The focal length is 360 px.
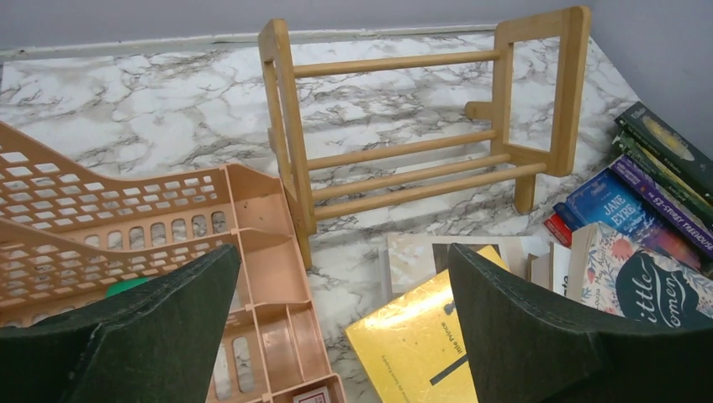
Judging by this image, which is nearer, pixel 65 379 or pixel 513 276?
pixel 65 379

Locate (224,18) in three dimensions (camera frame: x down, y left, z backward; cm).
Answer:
(-31.1, 22.6, -59.9)

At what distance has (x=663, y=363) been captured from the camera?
0.049m

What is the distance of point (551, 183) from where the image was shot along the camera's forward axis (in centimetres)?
60.2

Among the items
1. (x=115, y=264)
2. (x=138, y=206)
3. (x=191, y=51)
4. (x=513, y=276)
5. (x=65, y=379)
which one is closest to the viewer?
(x=65, y=379)

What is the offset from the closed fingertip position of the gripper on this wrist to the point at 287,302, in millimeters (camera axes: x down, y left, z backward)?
(80, 67, -223)

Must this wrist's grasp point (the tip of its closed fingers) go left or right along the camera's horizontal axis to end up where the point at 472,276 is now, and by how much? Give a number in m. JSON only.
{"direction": "right", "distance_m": 0.044}

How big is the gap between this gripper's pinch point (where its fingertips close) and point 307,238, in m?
0.290

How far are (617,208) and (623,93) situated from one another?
0.359m

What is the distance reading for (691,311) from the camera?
409mm

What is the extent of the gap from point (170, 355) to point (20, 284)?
1.200 feet

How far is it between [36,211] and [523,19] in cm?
62.0

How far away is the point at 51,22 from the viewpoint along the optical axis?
1.727 feet

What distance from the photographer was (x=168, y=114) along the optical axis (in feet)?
1.724

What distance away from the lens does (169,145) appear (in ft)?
1.650

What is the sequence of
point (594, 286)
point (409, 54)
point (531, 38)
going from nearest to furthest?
point (594, 286) < point (531, 38) < point (409, 54)

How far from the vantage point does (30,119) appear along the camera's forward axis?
48.3cm

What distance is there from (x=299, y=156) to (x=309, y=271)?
17.8 cm

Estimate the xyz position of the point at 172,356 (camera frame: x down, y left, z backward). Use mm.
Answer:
(40, 49, -95)

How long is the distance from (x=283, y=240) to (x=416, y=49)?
0.472m

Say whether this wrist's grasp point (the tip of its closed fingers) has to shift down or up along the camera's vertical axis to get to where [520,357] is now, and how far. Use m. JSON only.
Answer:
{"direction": "down", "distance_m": 0.017}

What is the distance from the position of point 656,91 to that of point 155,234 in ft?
3.169

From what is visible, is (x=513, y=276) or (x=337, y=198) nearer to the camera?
(x=513, y=276)

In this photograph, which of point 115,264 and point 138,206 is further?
point 138,206

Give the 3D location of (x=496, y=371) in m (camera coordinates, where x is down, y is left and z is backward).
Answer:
(0.046, -0.038, -0.100)

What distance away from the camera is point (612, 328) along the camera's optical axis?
0.064 metres

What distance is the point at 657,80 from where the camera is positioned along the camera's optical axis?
2.455 feet
